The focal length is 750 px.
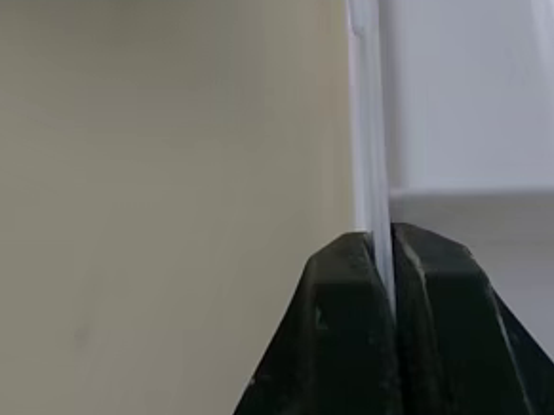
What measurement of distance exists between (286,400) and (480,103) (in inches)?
2.94

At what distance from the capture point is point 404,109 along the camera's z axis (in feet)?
0.41

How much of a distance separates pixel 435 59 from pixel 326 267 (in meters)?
0.06

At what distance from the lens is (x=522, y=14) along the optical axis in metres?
0.13

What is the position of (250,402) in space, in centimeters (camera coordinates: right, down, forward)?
(-0.2, 1.7, 6.7)

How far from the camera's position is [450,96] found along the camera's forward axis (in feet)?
0.41

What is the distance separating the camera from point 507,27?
5.17 inches

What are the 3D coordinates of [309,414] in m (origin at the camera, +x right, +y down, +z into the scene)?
(0.003, 0.018, 0.064)

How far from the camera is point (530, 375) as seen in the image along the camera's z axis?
0.219 ft

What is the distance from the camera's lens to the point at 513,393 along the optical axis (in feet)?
0.21

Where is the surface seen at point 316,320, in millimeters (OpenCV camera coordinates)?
(4, 11, 73)

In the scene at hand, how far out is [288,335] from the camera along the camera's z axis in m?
0.07

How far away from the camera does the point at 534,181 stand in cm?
11.8

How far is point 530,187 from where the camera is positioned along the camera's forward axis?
0.11 meters
